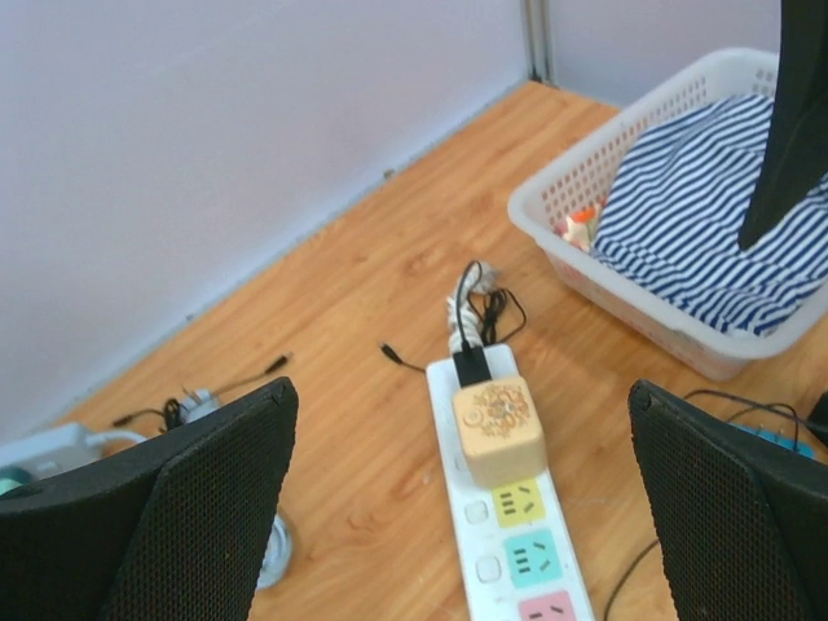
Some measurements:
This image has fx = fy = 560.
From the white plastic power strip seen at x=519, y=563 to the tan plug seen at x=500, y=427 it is 94mm.
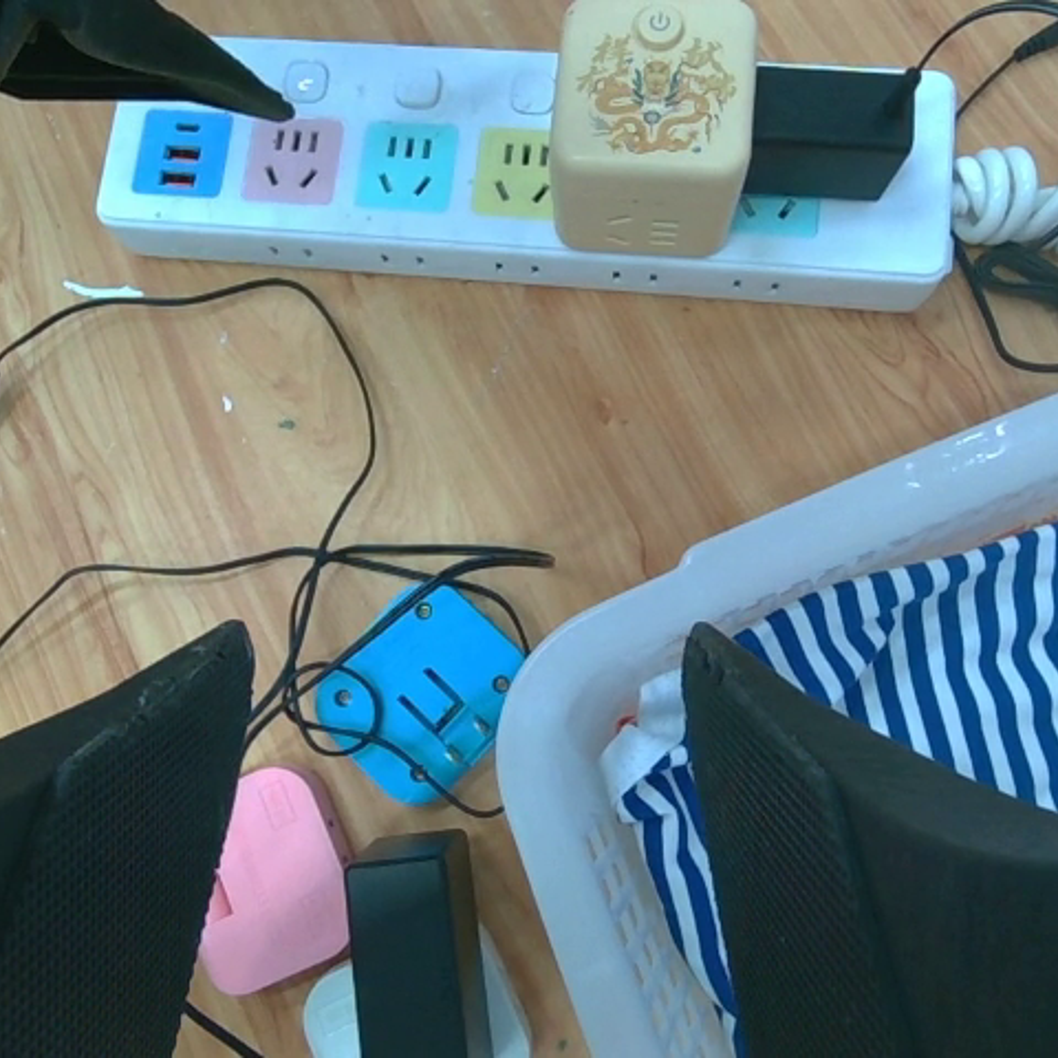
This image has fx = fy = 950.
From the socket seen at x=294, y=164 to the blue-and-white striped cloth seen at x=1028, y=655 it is 287mm.
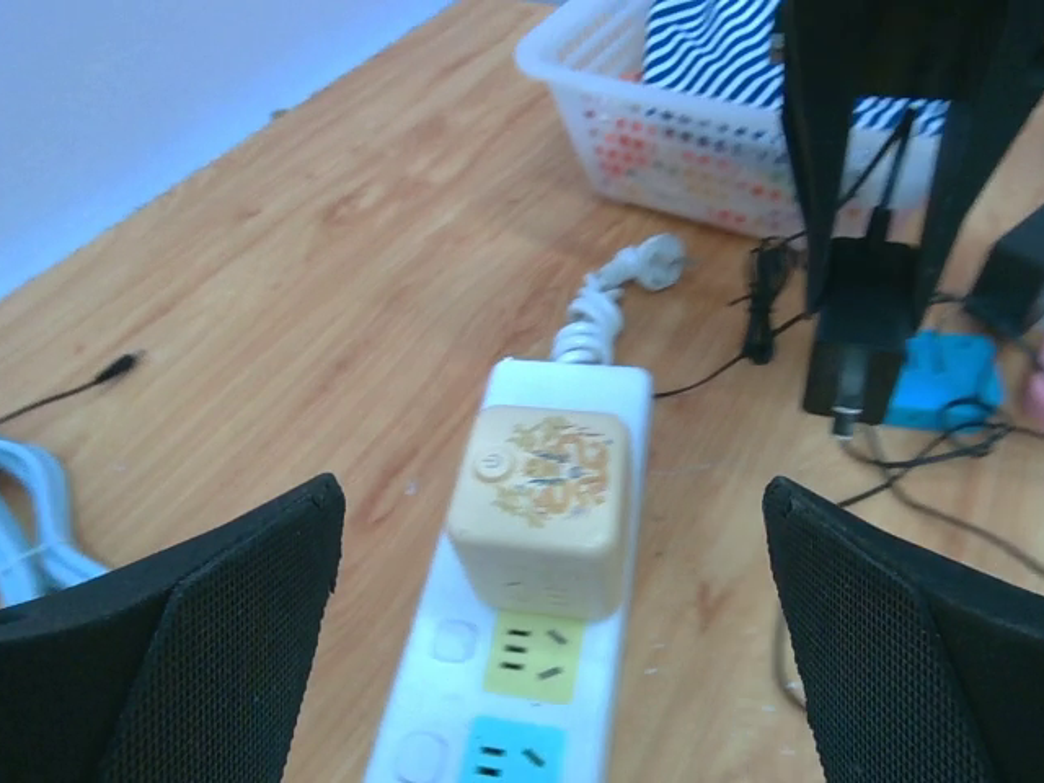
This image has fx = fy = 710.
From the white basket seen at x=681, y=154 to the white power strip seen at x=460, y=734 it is 319mm.
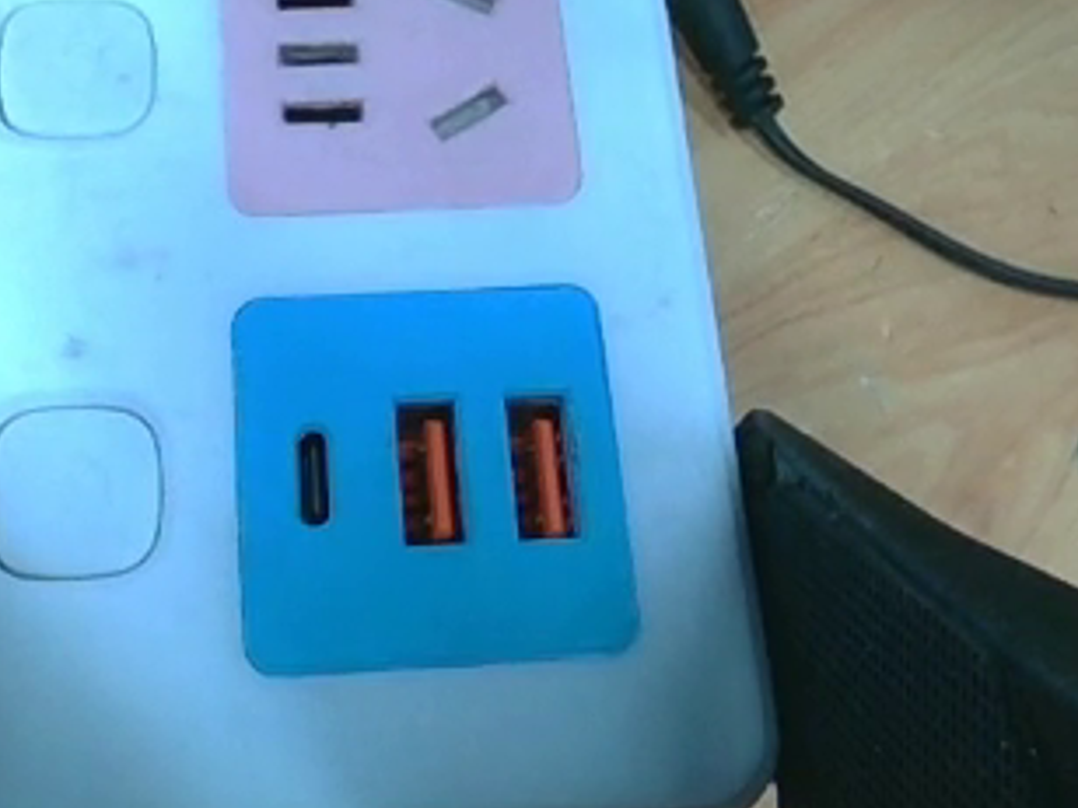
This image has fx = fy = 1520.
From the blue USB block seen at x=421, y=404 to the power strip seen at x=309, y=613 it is 21mm.
